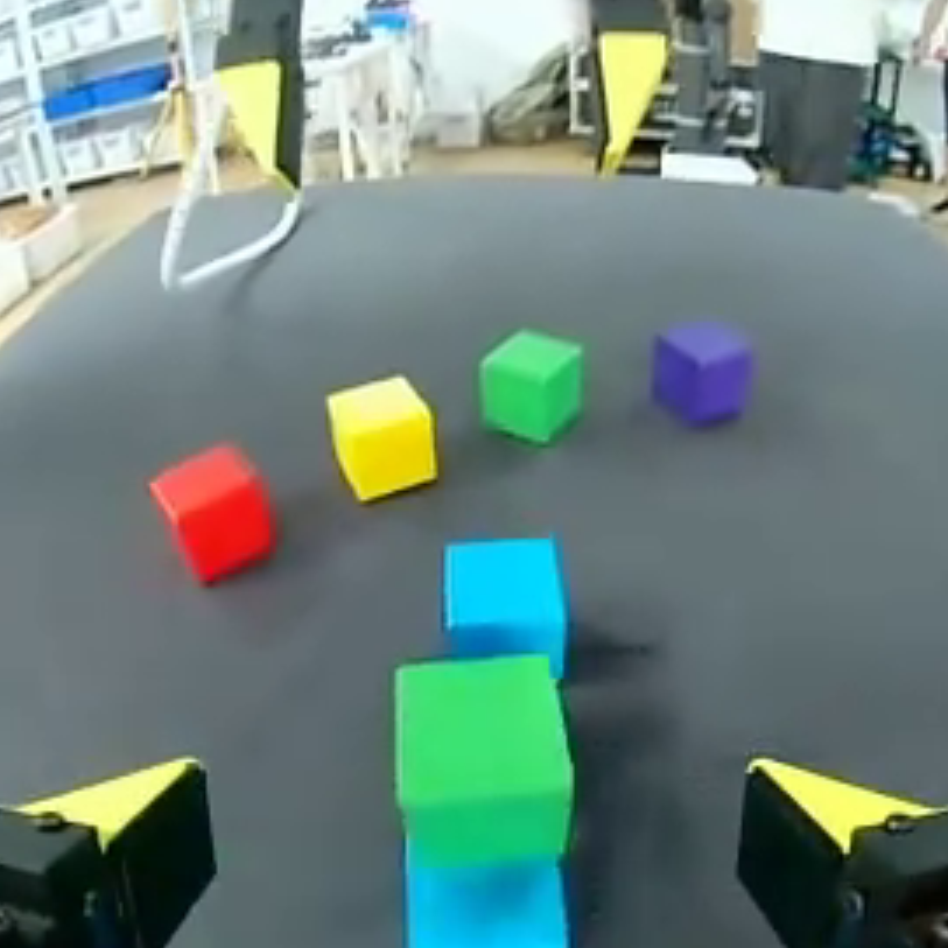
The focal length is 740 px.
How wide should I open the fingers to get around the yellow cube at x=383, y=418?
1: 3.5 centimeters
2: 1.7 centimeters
1
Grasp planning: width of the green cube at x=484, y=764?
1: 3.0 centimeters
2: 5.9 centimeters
1
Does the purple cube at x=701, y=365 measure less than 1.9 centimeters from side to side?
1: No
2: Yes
1
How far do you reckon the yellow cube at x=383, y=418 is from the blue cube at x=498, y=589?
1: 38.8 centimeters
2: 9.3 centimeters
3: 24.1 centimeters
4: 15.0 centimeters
2
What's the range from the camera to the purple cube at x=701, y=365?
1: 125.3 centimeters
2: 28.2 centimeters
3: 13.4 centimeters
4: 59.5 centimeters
2
